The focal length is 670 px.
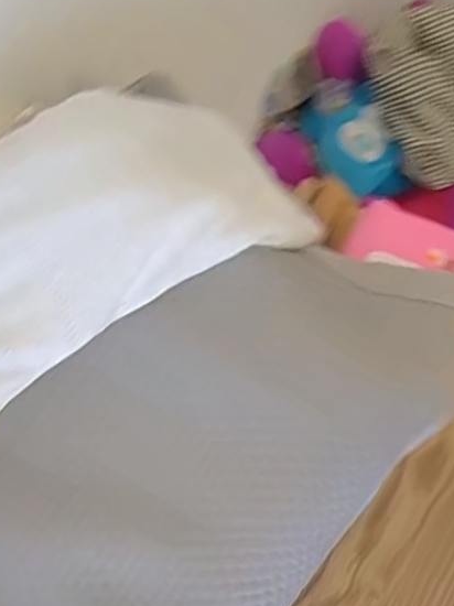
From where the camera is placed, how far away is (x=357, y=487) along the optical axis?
507 millimetres

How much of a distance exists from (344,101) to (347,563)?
0.76m

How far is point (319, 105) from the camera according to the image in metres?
1.11

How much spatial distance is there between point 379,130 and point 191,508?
0.78 meters

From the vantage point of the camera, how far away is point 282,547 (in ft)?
1.63

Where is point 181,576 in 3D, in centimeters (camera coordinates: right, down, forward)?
(-3.2, 19.4, 48.4)

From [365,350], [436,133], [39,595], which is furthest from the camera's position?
[436,133]

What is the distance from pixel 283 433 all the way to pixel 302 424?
16 millimetres

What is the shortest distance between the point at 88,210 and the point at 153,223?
0.154 feet

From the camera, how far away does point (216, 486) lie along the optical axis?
1.639 feet

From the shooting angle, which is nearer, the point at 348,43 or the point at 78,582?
the point at 78,582

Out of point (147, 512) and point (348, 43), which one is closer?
point (147, 512)

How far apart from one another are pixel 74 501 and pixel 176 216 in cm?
22.0

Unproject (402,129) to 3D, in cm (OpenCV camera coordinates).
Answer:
(28.4, -28.1, 105.1)

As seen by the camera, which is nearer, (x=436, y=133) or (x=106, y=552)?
(x=106, y=552)

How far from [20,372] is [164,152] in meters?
0.20

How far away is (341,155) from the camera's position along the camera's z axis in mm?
1067

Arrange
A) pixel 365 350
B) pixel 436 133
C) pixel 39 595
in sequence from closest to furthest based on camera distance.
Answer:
1. pixel 39 595
2. pixel 365 350
3. pixel 436 133

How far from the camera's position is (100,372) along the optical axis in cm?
50.6

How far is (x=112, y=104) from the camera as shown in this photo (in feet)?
1.79

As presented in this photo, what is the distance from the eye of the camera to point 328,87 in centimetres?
111.1

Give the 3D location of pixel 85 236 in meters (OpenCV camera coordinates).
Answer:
(-0.101, -0.048, 0.485)

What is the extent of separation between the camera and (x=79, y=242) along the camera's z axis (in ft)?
1.59
